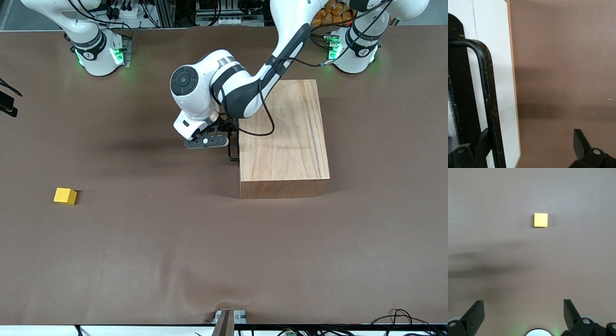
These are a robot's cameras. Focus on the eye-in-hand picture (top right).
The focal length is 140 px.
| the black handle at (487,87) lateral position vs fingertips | Left by 38 mm. |
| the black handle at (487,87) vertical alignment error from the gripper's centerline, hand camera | Up by 64 mm. |
